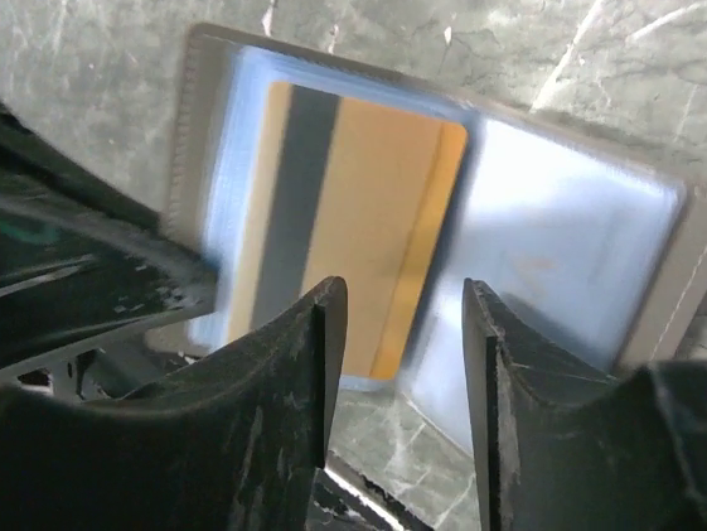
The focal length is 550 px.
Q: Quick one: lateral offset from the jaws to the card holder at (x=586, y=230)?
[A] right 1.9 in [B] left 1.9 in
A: A
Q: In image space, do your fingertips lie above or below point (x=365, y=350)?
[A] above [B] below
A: A
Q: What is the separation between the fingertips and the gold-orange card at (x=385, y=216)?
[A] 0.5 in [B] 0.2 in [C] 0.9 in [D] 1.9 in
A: C
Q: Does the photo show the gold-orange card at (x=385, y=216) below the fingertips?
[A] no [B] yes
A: A
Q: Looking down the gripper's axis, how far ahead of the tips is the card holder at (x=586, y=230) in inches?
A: 0.3 in.
